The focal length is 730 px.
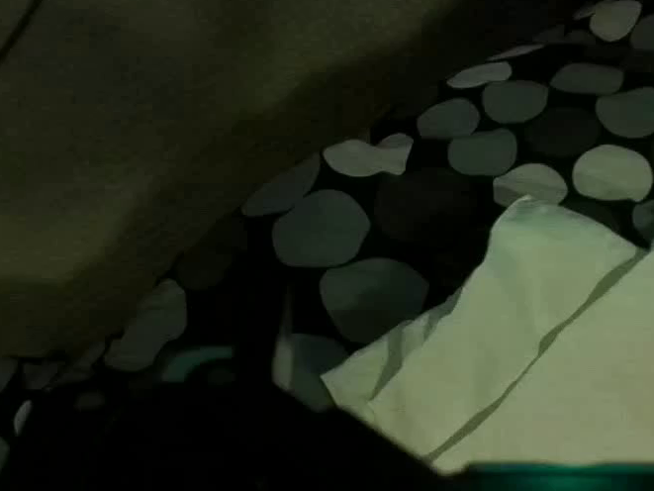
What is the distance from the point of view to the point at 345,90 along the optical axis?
117.1 cm

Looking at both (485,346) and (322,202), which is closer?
(485,346)

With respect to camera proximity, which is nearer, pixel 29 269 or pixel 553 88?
pixel 553 88

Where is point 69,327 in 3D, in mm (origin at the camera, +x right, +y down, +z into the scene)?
(-420, 133, 1205)

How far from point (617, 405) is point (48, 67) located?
999 millimetres

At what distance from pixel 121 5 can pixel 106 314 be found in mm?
495

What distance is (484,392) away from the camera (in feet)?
1.470

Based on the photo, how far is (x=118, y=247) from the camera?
1.190 metres

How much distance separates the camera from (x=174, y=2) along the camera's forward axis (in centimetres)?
113.8

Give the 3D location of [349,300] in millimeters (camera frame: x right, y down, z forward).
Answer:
(18, 42, 558)

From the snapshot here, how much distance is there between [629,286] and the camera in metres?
0.455

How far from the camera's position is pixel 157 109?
1158 mm

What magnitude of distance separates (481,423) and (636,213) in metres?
0.194

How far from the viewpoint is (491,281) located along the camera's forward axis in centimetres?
44.8

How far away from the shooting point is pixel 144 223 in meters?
1.187

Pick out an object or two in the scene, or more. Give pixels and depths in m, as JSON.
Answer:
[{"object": "floor", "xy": [36, 193], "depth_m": 1.168}]

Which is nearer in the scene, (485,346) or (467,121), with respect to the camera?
(485,346)

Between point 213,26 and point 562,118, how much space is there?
0.734 m
